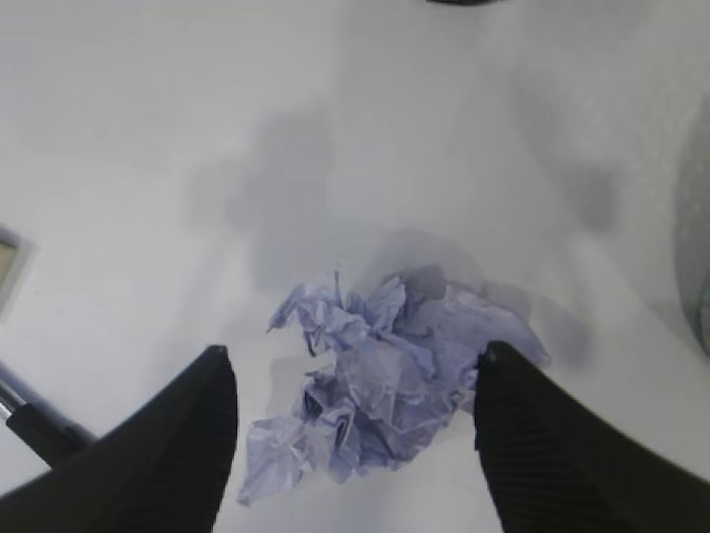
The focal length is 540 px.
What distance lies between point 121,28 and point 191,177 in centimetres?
6.5

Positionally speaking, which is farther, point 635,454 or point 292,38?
point 292,38

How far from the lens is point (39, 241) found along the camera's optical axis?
0.685ft

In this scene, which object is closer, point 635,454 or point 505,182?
point 635,454

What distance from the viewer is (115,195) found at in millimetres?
208

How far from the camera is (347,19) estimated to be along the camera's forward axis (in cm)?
20.9

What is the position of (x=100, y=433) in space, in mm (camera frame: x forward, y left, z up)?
(203, 95, -69)

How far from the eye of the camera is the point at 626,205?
0.20 meters

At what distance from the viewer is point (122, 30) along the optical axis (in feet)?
0.70

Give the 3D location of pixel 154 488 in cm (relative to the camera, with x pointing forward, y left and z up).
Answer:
(7.4, 2.7, -3.3)

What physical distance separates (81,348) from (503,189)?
6.63 inches

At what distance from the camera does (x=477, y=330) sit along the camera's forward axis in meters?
0.17

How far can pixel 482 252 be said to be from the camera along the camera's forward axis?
7.97 inches

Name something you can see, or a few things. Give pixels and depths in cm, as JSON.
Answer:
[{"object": "waste paper", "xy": [388, 382], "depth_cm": 15.4}]

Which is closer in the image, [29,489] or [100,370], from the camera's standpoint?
[29,489]

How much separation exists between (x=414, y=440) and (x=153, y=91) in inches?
6.25

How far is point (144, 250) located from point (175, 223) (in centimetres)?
1.5

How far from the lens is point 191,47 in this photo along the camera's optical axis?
211 mm
